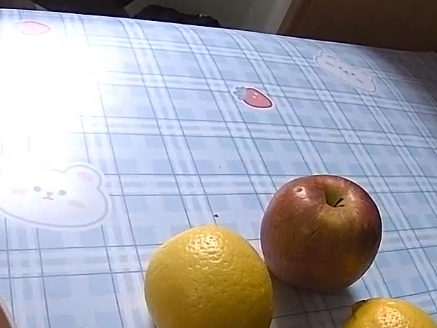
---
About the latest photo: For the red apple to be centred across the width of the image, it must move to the left.
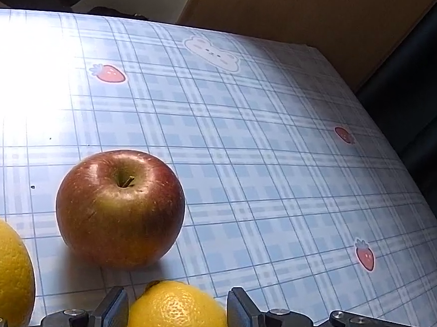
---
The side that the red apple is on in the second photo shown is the left.
